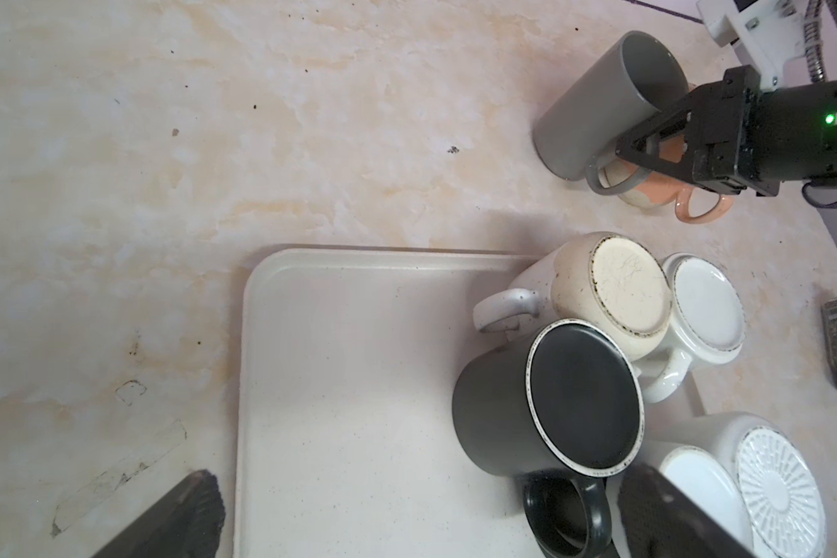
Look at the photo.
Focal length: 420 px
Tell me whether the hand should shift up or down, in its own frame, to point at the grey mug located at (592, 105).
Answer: up
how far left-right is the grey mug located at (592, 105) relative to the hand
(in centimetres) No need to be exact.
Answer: 16 right
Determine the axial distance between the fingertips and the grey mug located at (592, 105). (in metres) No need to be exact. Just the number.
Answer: 0.32
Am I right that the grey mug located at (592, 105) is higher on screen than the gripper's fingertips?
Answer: yes
